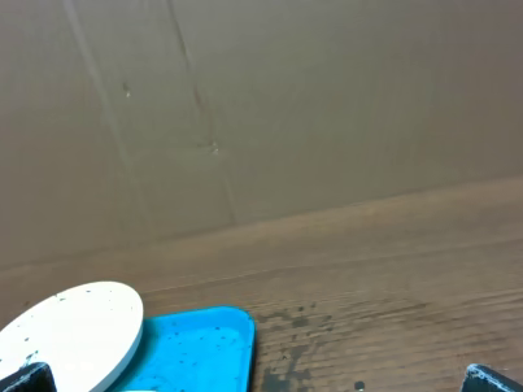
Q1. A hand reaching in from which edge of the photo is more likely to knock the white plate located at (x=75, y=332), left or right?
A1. left

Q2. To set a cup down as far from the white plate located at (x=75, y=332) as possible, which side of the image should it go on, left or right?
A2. right

